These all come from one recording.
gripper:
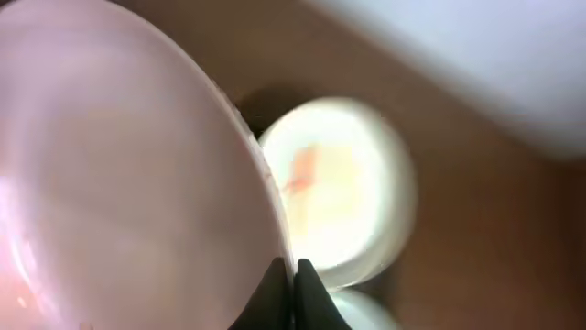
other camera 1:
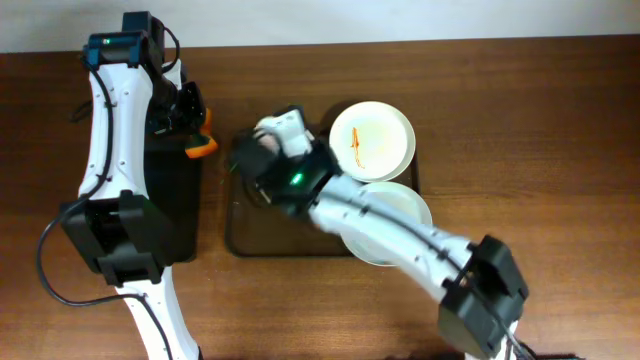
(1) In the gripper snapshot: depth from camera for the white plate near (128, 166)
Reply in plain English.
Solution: Somewhere near 13.1 cm.
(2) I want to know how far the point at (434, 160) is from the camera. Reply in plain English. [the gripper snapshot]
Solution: It's roughly 46.9 cm from the lens.
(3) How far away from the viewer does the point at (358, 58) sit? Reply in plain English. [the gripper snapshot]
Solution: 45.3 cm.
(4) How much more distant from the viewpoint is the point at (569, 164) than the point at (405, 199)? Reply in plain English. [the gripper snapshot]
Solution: The gap is 29.6 cm.
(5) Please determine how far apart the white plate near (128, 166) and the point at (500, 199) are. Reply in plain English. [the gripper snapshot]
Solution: Best guess: 60.6 cm.
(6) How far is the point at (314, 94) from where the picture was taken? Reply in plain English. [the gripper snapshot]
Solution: Maybe 38.5 cm.
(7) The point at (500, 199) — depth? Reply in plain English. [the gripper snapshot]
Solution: Close to 53.1 cm.
